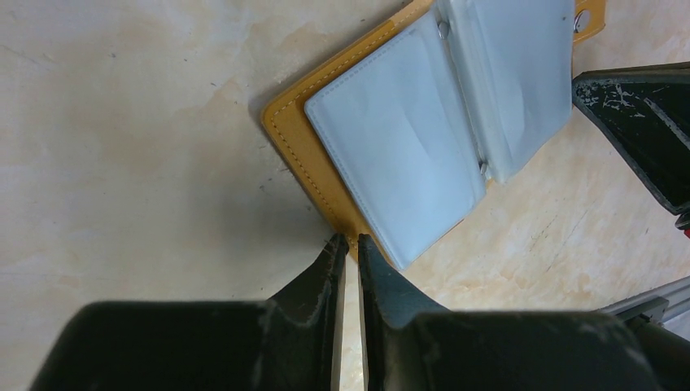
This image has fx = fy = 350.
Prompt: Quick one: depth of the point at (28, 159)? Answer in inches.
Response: 3.5 inches.

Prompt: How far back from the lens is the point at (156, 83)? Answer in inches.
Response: 3.9 inches.

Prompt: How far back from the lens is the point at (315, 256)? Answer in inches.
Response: 4.5 inches.

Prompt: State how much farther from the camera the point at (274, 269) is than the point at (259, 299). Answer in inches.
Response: 2.3 inches.

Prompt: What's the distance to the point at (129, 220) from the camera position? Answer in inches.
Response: 4.2 inches.

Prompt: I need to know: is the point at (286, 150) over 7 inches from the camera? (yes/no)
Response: No.

